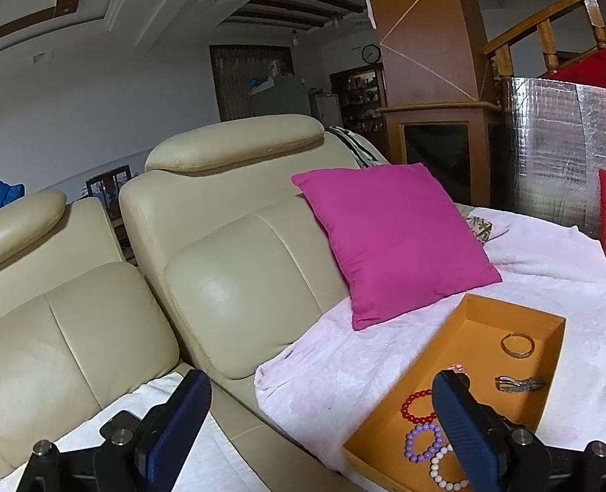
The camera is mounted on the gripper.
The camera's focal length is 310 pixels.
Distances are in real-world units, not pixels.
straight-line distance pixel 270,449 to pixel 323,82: 6.03 m
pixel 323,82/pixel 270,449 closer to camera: pixel 270,449
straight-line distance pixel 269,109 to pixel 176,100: 1.35 m
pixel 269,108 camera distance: 4.25 m
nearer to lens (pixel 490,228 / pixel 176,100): pixel 490,228
